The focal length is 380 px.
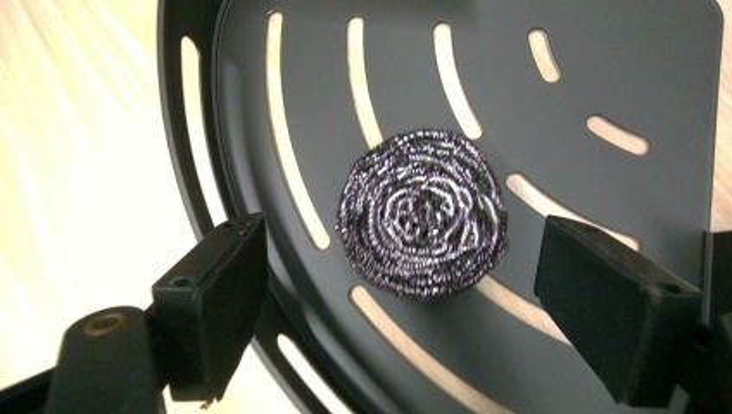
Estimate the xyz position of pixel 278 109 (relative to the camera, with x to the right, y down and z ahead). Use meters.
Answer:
(-0.040, -0.046, 0.174)

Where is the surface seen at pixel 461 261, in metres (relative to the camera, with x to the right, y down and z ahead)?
(0.030, 0.016, 0.115)

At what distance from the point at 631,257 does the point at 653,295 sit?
1.2 centimetres

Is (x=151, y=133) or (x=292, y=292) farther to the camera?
(x=151, y=133)

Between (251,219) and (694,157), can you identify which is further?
(694,157)

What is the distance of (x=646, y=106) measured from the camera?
0.149 m

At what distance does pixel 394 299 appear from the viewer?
0.155 m

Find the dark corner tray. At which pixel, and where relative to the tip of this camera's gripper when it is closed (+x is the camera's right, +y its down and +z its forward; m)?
(606, 71), offset (0.091, -0.065, 0.041)

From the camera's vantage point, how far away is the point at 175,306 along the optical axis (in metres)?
0.065

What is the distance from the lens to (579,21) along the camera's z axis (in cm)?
15.8

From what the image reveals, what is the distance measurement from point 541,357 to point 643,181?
3.13 inches

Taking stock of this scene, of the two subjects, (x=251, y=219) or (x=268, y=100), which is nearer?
(x=251, y=219)

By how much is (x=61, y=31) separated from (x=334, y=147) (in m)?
0.170

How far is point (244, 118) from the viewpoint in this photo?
0.175 m

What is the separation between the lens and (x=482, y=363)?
0.146 m

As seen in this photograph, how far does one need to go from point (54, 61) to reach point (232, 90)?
10.9 cm

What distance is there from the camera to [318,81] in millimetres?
173

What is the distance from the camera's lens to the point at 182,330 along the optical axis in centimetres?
6.6
